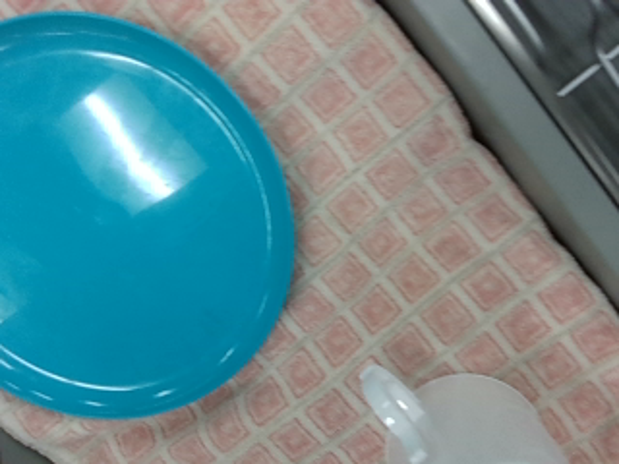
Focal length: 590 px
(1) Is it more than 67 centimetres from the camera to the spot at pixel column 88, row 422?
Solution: No.
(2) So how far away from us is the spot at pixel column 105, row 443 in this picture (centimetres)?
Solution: I'd estimate 28.6 centimetres.
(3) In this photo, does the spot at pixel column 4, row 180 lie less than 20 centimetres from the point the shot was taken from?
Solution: No.
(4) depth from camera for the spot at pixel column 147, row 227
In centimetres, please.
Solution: I'd estimate 25.8 centimetres.
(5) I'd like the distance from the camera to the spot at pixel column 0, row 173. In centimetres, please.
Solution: 25.6 centimetres, roughly.
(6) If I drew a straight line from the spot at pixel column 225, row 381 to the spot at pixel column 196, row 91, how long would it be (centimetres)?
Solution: Estimated: 12.7 centimetres.
